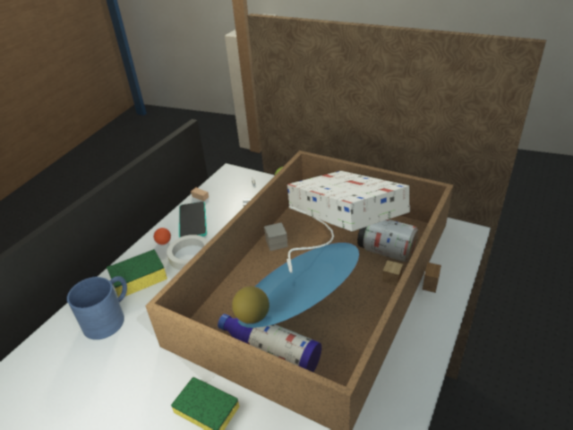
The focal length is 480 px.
Does the cube @ x=392, y=272 sit beyond the 500 mm mark from the camera? (yes/no)
Yes.
The cube @ x=392, y=272 is how far from the block @ x=276, y=236?
Roughly 278 mm.
How far is the box @ x=349, y=199 located from the spot at pixel x=252, y=254?
Roughly 292 mm.
Would you say the plate @ x=305, y=281 or the block @ x=276, y=236 is farther from the camera?
The block.
What is the depth value of the box @ x=349, y=199?
Roughly 974 mm.
Distance of the spot at pixel x=355, y=422 from the lens?
Roughly 798 mm.
Estimate the camera's range to the spot at pixel x=267, y=160.
Roughly 1697 mm.
I need to know: is the spot at pixel x=169, y=295 over 500 mm from the camera? (yes/no)
Yes.
